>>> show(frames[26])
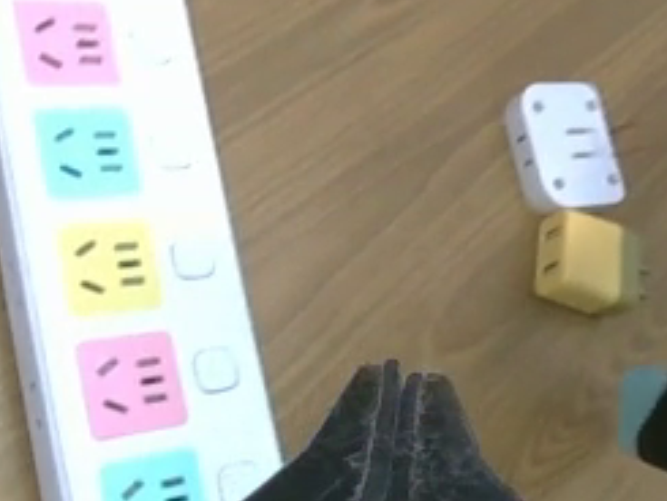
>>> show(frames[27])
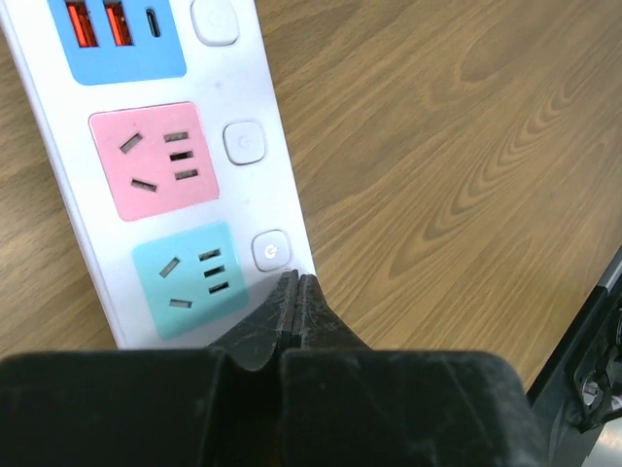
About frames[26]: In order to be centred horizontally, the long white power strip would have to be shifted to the right.
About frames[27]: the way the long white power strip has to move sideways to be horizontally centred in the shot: right.
